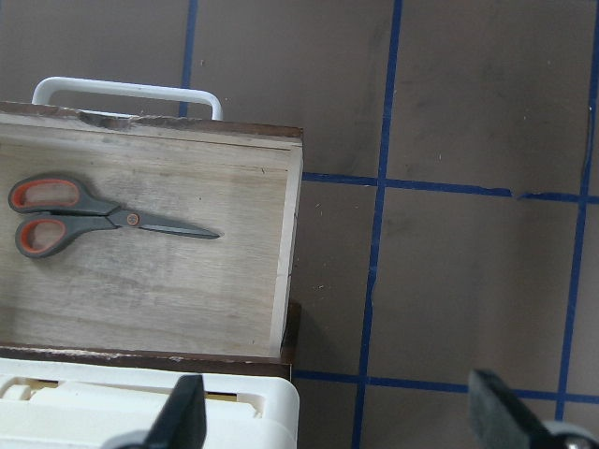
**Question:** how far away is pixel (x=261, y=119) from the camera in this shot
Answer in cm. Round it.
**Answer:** 52 cm

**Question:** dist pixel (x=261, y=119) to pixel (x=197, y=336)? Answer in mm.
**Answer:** 265 mm

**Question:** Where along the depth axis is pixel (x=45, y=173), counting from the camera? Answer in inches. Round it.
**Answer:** 16 in

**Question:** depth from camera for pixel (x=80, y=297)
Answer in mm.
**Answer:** 400 mm

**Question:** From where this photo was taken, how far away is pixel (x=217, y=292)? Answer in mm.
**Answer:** 399 mm

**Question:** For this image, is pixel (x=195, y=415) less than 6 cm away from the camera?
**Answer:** No

